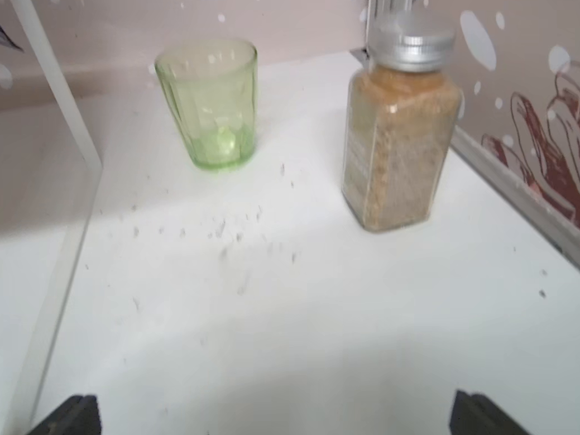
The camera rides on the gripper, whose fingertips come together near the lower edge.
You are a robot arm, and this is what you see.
In the gripper's own frame, what's the up/down move from the current aim to the spice jar at (399, 129)? Answer in mm. Up: 29 mm
Looking at the image, how far left or right of the fingertips is the spice jar at (399, 129)? Answer in mm. Right: 67 mm
What is the projected distance from the fingertips to the spice jar at (399, 129) along the approach direction? Answer in mm. ~133 mm
